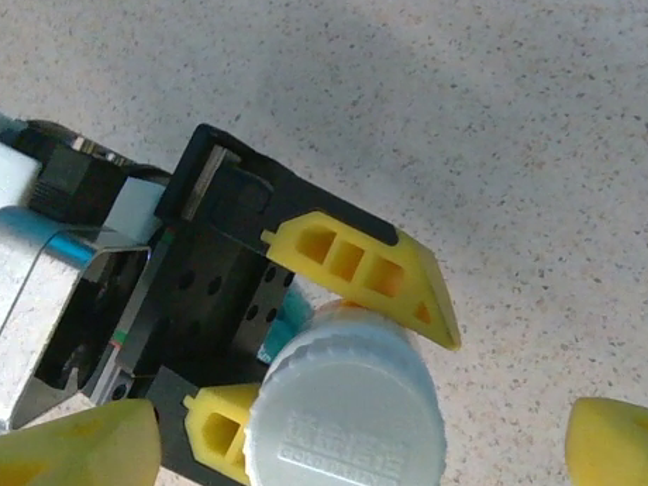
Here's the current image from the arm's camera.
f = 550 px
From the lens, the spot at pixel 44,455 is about seventy-three millimetres away.
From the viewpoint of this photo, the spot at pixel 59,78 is four hundred fifty-two millimetres away.
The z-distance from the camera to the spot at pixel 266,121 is three hundred seventy-three millimetres.
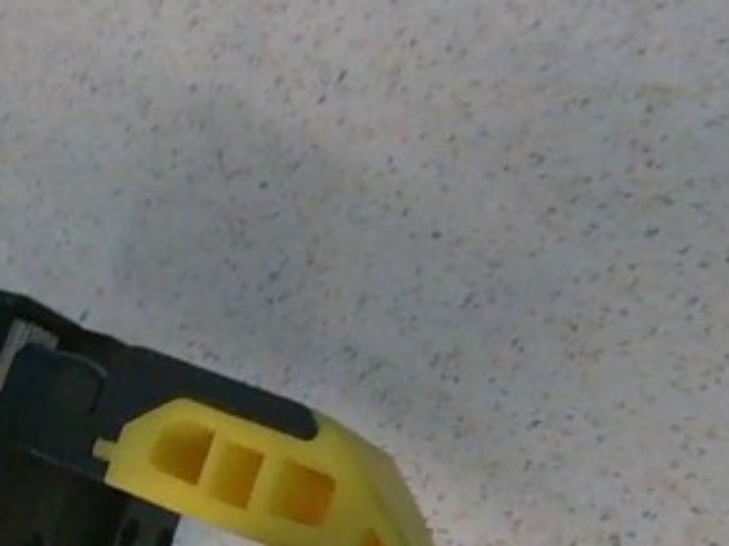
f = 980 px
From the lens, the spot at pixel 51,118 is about four hundred thirty-nine millimetres away.
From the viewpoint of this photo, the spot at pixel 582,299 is three hundred forty-one millimetres away.
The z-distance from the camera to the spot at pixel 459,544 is three hundred twenty-five millimetres.
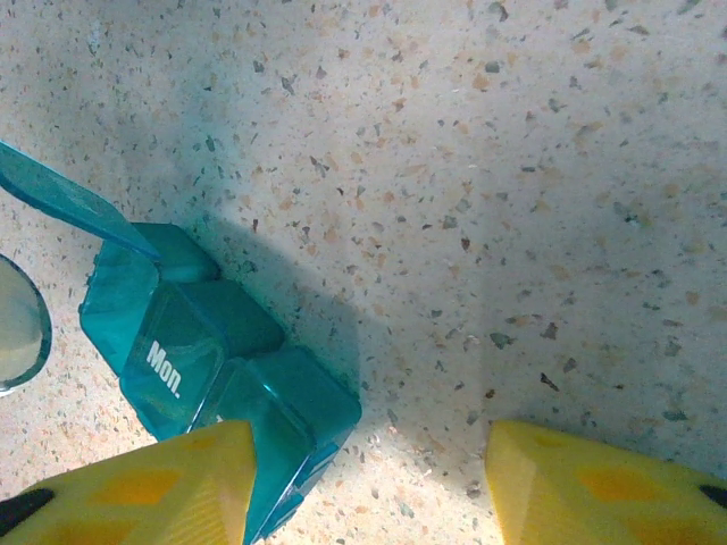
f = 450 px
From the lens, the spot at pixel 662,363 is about seventy-seven millimetres away.
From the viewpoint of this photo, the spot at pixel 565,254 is eighty-four millimetres away.
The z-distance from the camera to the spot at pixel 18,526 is fifty-six millimetres.
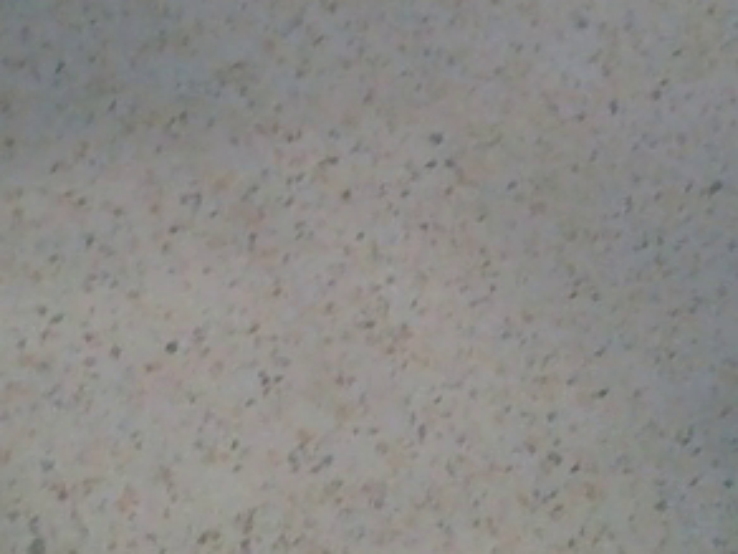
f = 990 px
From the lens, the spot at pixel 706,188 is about three hundred fifty-eight millimetres away.
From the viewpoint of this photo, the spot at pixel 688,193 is three hundred fifty-four millimetres away.
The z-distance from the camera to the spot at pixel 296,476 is two hundred seventy-two millimetres.
